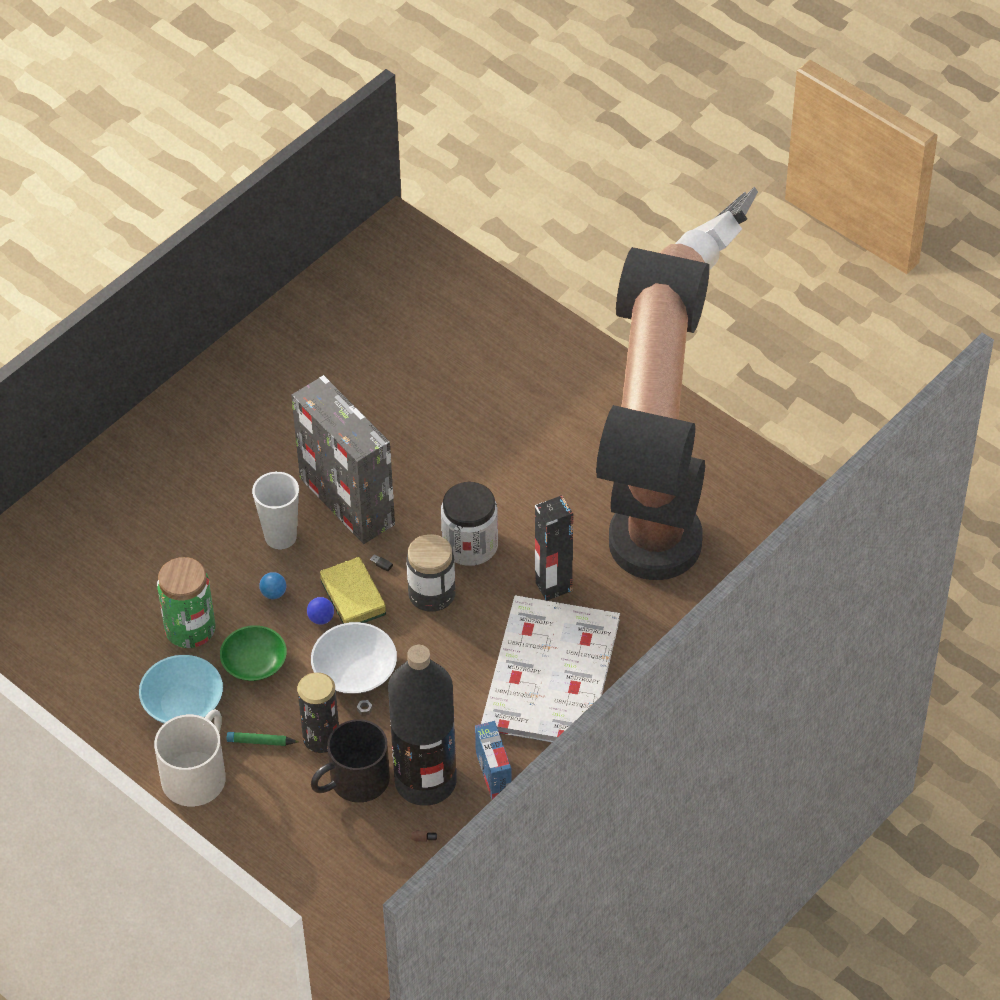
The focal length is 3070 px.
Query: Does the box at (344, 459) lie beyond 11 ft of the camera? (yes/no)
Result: Yes
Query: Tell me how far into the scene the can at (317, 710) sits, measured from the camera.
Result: About 14.0 ft from the camera.
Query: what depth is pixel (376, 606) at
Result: Its depth is about 14.8 ft.
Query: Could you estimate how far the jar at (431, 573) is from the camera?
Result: I'd say 14.6 ft.
